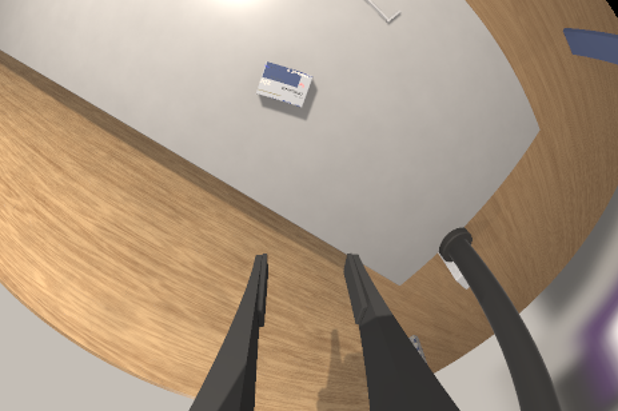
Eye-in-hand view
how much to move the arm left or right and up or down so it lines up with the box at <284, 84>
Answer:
1.1 centimeters left; 7.3 centimeters up
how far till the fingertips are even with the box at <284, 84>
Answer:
27.1 centimeters
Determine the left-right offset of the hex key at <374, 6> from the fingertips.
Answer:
12.1 centimeters right
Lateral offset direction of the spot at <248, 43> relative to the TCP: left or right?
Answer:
left
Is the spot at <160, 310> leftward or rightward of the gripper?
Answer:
left
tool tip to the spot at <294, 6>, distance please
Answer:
35.8 centimeters
